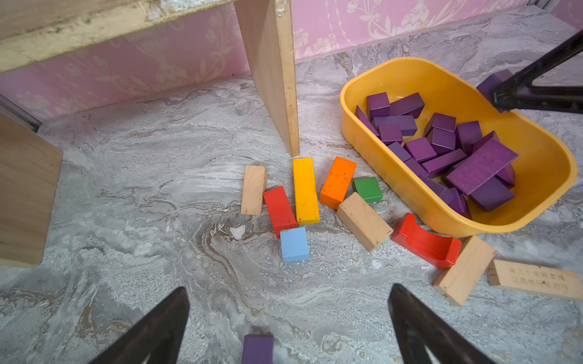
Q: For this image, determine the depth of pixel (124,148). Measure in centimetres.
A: 36.6 centimetres
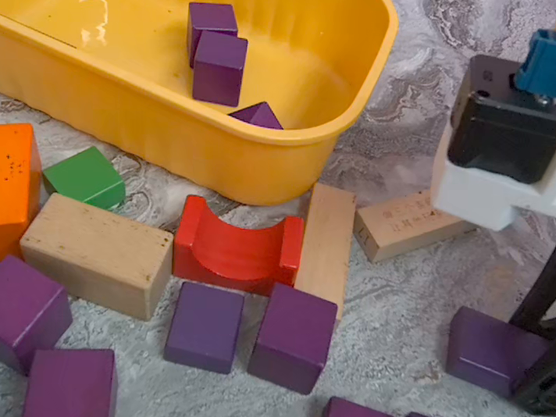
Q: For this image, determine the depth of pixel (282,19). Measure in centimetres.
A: 36.4 centimetres
